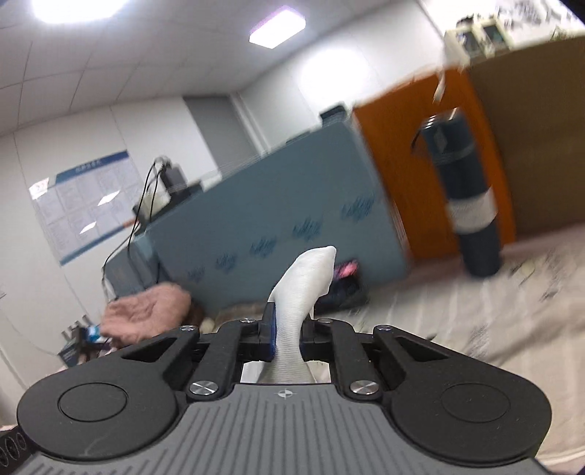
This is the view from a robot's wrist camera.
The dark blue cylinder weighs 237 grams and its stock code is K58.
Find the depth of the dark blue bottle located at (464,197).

275 millimetres.

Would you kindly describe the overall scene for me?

This is a tilted indoor view with a dark gripper across the bottom and a white piece of cloth at its middle. Behind it are a patterned light-coloured sheet, a dark blue cylinder, and bluish-grey and orange-brown panels. White walls and bright ceiling lights appear towards the top.

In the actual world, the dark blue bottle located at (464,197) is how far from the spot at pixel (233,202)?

353 millimetres.

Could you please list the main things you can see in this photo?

I can see a dark two-fingered gripper, a piece of white cloth, a dark blue cylinder, a bluish-grey panel, an orange-brown panel, a pinkish bundle and a patterned sheet.

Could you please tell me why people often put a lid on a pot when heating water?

A lid keeps the heat and steam in, so the water boils sooner.

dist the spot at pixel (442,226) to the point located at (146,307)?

571 millimetres.

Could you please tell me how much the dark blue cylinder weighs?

The dark blue cylinder weighs 237 grams.

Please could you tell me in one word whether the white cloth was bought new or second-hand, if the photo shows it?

Unknown

